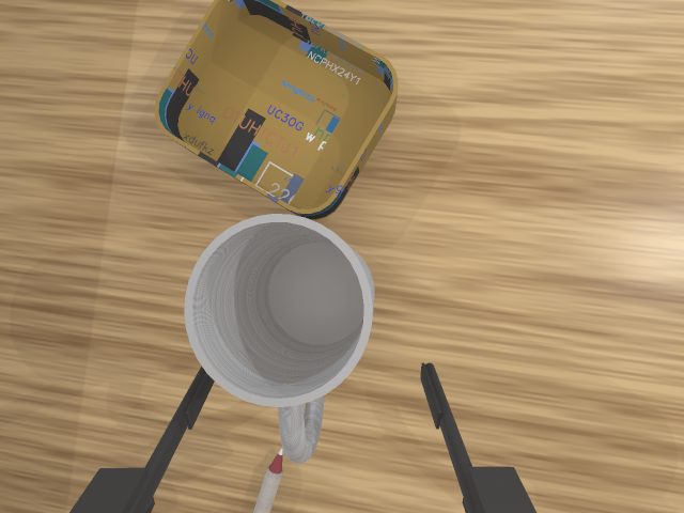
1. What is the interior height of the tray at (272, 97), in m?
Approx. 0.021 metres
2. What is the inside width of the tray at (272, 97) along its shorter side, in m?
Approx. 0.095 metres
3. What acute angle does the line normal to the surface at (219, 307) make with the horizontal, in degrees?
Approx. 0°
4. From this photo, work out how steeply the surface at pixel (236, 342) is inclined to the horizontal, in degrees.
Approx. 90°
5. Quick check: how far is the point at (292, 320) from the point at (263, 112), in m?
Approx. 0.131 metres
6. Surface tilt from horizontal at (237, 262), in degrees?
Approx. 90°
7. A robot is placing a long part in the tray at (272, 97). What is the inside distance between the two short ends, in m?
Approx. 0.118 metres
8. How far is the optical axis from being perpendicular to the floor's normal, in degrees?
Approx. 84°
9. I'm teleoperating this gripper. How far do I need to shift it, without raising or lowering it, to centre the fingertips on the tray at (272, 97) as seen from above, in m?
Approx. 0.150 metres
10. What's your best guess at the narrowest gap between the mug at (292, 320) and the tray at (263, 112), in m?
Approx. 0.011 metres
